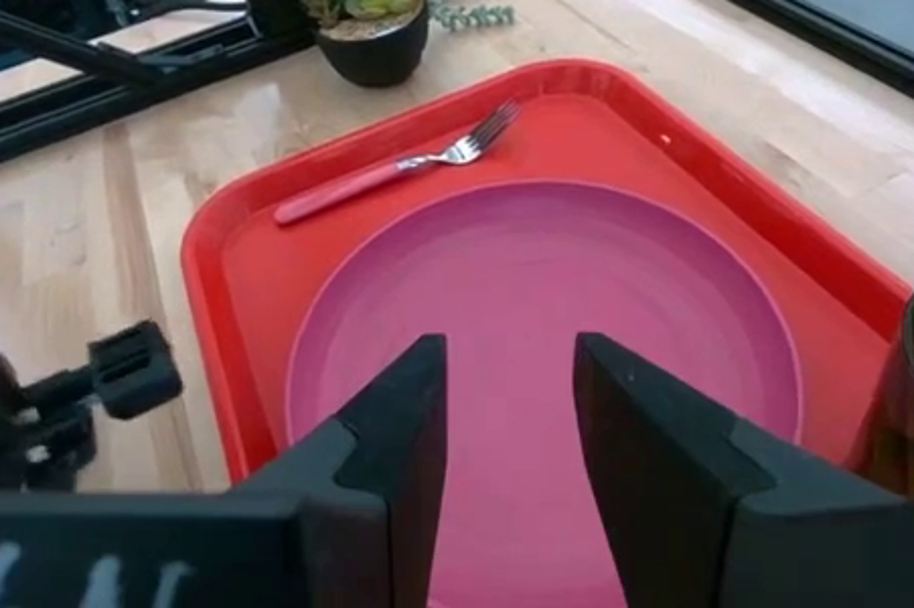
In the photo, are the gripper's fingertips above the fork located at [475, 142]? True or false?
False.

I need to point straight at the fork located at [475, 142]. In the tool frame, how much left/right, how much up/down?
The gripper should go 0.011 m to the right and 0.043 m down.

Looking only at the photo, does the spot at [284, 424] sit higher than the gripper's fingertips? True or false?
False.

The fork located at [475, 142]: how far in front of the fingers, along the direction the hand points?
0.386 m from the fingertips.

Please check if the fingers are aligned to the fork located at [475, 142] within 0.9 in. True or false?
false

